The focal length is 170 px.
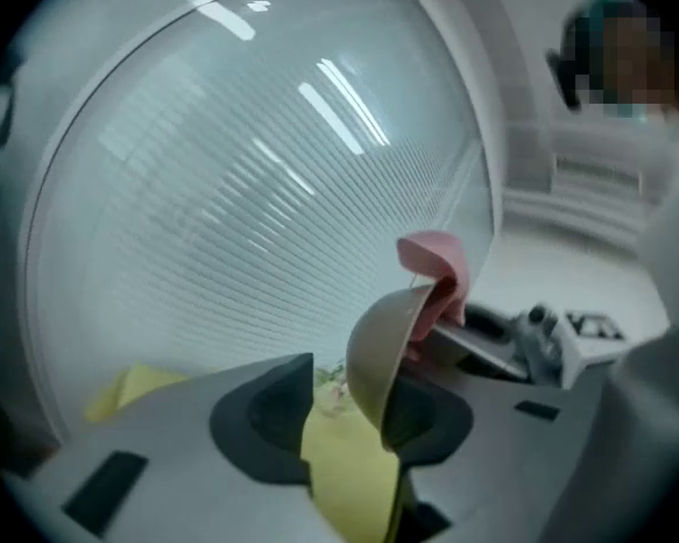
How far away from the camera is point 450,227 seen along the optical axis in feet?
2.60

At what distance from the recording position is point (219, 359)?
1.208 ft

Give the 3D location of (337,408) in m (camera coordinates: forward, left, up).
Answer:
(0.442, 0.007, -0.404)

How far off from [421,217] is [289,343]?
658mm

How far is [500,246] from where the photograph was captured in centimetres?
134.9

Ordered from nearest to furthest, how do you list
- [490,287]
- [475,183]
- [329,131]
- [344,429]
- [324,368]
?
1. [329,131]
2. [344,429]
3. [324,368]
4. [475,183]
5. [490,287]

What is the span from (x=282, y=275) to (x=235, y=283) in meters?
0.11

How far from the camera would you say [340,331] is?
0.58 m

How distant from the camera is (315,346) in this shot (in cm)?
53.7

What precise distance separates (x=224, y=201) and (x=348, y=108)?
37.7 cm

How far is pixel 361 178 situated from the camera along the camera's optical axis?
0.45 m

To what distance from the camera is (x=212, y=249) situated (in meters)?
0.30

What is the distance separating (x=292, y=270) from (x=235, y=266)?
0.13 m

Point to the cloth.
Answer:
(433,270)

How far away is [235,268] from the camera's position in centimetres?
34.3

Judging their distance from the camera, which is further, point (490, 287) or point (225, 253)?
point (490, 287)

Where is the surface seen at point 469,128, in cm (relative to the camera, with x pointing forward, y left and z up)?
(70.4, -75.5, 82.8)

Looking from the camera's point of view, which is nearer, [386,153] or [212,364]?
[212,364]

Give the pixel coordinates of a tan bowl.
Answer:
[375, 353]
